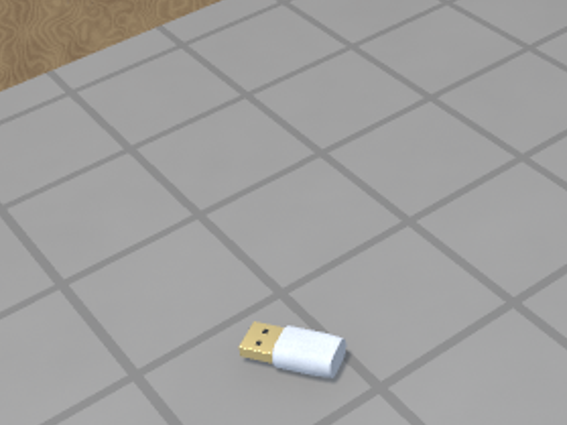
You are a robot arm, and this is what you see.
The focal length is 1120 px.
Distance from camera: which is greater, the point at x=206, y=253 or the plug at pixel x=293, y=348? I'd go with the point at x=206, y=253.
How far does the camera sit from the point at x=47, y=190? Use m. About 0.447 meters.
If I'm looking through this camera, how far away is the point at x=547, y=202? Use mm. The camera is 402 millimeters from the point at x=547, y=202.
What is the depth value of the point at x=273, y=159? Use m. It's roughly 0.444 meters from the lens.
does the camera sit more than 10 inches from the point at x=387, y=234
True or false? true
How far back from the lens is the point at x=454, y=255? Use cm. Maybe 38.8 centimeters.
